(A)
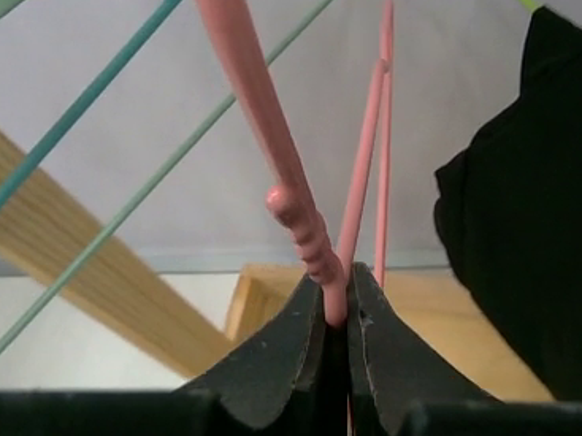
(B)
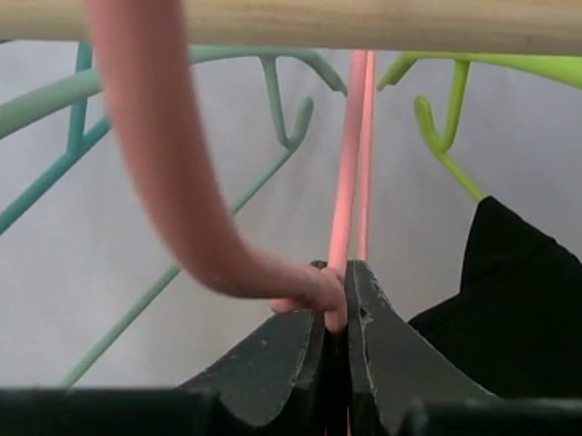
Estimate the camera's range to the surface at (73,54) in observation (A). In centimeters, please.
49.8 cm
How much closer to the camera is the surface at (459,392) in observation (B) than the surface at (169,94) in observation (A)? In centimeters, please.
44.8 cm
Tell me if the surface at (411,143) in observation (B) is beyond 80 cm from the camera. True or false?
False
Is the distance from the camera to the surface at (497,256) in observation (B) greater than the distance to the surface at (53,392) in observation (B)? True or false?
True
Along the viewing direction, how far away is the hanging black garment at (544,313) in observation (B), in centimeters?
23.4 cm
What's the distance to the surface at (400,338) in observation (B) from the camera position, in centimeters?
9.7 cm
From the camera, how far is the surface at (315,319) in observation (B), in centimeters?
10.6 cm
